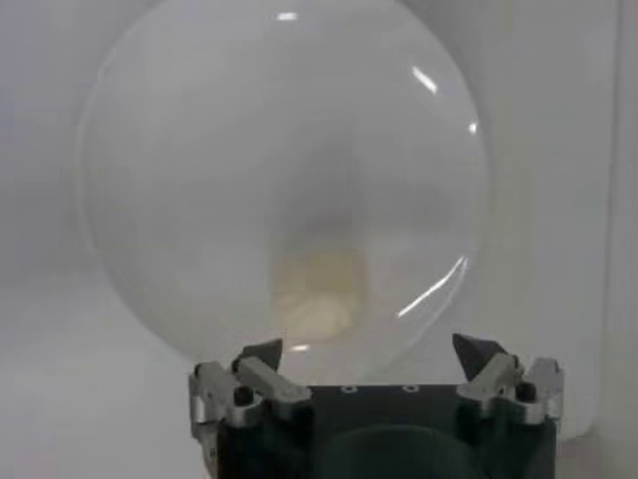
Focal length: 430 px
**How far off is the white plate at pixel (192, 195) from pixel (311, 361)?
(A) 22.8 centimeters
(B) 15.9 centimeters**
B

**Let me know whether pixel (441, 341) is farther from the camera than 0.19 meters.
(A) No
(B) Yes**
B

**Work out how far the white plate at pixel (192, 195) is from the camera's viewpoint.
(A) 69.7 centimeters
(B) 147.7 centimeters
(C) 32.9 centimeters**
C

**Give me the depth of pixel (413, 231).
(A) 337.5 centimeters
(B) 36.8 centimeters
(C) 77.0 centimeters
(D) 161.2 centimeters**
B

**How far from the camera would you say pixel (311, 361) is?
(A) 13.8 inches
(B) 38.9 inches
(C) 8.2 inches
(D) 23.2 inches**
A

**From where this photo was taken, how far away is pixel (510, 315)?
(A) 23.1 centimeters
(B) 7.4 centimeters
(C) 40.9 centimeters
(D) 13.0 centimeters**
C

